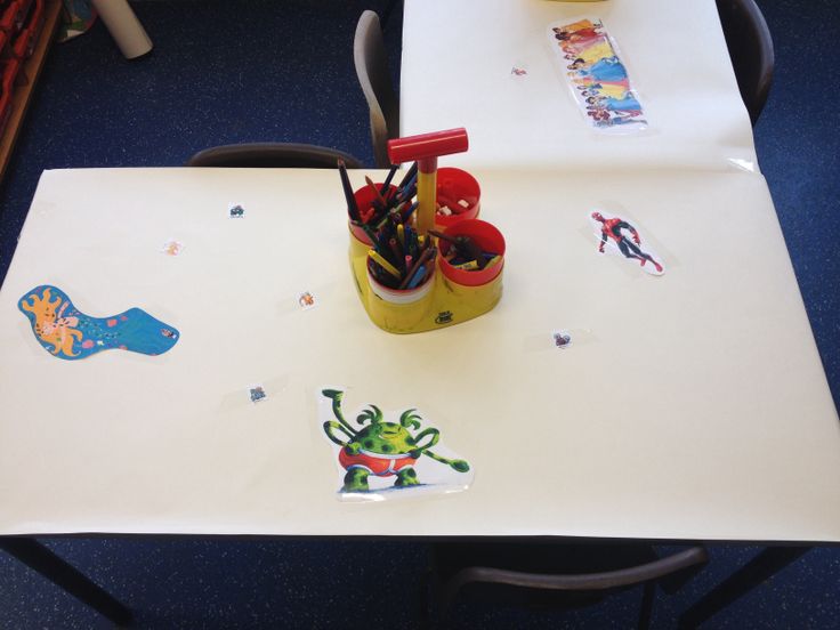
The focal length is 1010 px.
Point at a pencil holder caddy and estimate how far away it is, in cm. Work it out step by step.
Location: (437, 289)
Edges: (360, 298), (501, 272)
Apparent span = sqrt((501 - 360)^2 + (298 - 272)^2) = 143 px
True span ≈ 19.2 cm
Distance = focal length * true span / apparent span = 1010 * 19.2 / 143 = 135.6 cm
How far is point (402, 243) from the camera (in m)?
1.291
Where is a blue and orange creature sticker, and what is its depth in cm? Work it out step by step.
Location: (91, 330)
Edges: (21, 312), (176, 342)
Apparent span = sqrt((176 - 21)^2 + (342 - 312)^2) = 158 px
True span ≈ 21.6 cm
Distance = focal length * true span / apparent span = 1010 * 21.6 / 158 = 138.1 cm
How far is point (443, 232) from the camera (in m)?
1.353
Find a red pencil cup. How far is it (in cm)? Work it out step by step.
Location: (483, 242)
Edges: (463, 284), (483, 221)
Apparent span = sqrt((483 - 463)^2 + (284 - 221)^2) = 66 px
True span ≈ 8.8 cm
Distance = focal length * true span / apparent span = 1010 * 8.8 / 66 = 134.7 cm
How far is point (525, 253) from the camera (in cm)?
144.2
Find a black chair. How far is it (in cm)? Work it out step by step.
Location: (555, 574)
Edges: (434, 576), (701, 567)
Apparent span = sqrt((701 - 434)^2 + (576 - 567)^2) = 267 px
True span ≈ 36.0 cm
Distance = focal length * true span / apparent span = 1010 * 36.0 / 267 = 136.2 cm
